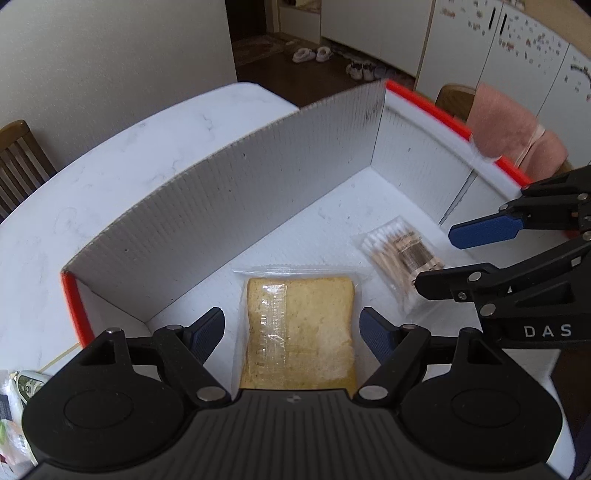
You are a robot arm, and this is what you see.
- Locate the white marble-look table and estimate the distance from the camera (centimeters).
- x=110, y=177, 29.9 cm
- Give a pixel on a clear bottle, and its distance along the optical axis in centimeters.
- Can't see any clear bottle.
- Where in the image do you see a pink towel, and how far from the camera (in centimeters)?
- x=513, y=129, 32.5 cm
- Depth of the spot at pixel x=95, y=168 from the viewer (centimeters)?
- 31.1 cm.
